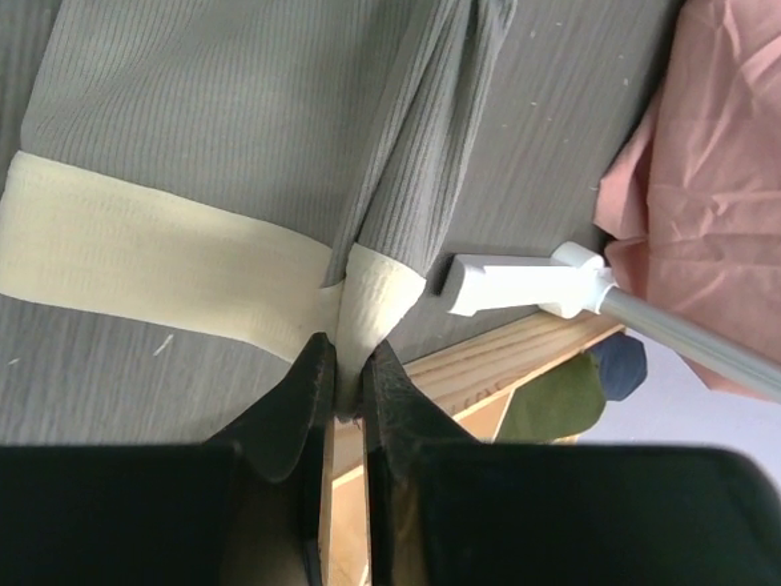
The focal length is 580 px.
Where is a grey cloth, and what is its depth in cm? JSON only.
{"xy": [264, 79], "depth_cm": 15.8}
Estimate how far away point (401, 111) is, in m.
0.126
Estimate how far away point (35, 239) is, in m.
0.152
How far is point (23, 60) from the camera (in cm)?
14.3
